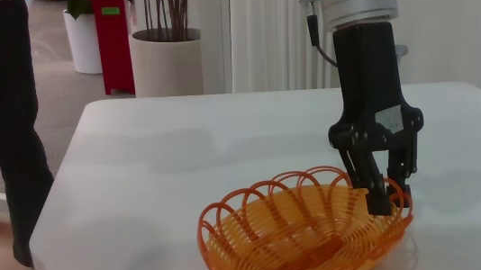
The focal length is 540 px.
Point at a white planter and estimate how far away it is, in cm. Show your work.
Location: (167, 67)
Opposite edges: (132, 64), (201, 61)
Size in the image = sqrt((201 - 132)^2 + (64 - 61)^2) = 69 px
Actual size: about 30.1 cm
Depth = focal length * actual size / size in the image = 540 * 30.1 / 69 = 235.6 cm
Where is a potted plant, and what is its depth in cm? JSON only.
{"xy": [165, 49], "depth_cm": 237.8}
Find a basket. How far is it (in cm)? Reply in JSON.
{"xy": [286, 247], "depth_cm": 44.6}
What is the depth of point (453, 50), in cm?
97.9
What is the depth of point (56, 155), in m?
2.205
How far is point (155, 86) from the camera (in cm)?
246.8
